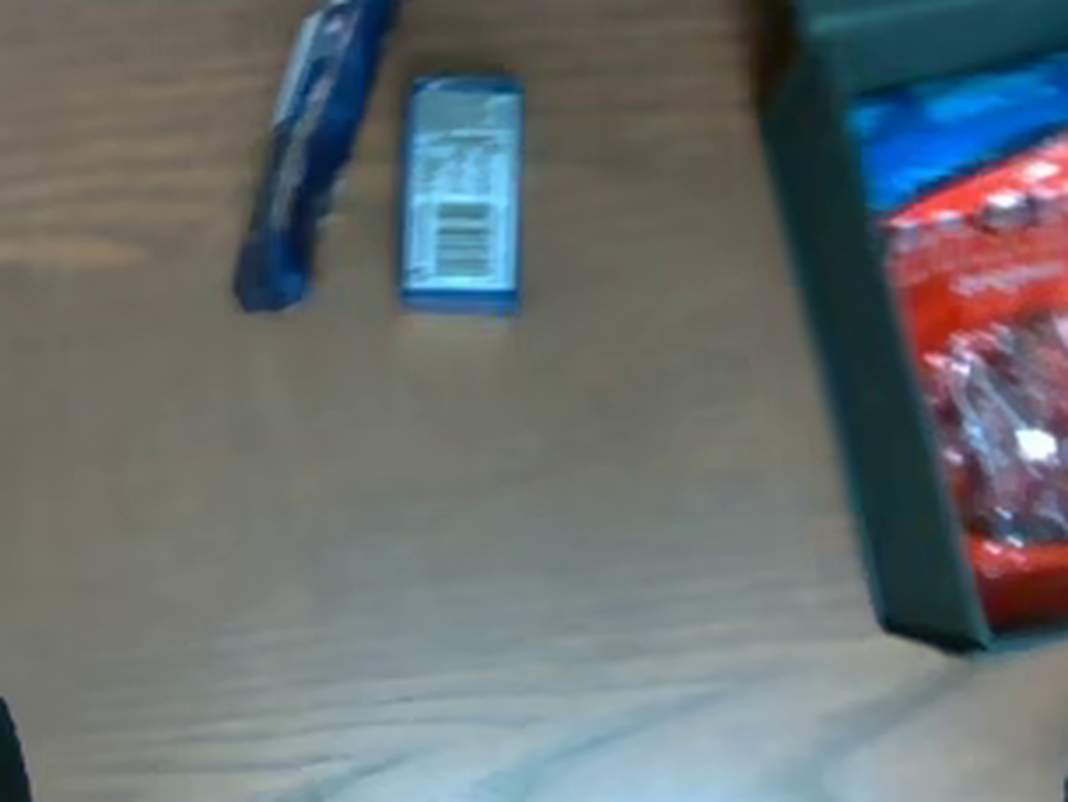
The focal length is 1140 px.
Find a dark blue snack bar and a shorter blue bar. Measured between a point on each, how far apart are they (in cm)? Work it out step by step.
Dark blue snack bar: pixel (323, 113), depth ≈ 38.1 cm
Shorter blue bar: pixel (460, 183), depth ≈ 38.0 cm
Difference in the image plane ≈ 5.2 cm
Depth difference = 38.1 - 38.0 = 0.1 cm
Straight-line distance = √(difference in the image plane² + depth difference²) = √(5.2² + 0.1²) = 5.2 cm
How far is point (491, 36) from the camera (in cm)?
41.3
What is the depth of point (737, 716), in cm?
37.8
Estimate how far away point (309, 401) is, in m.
0.393
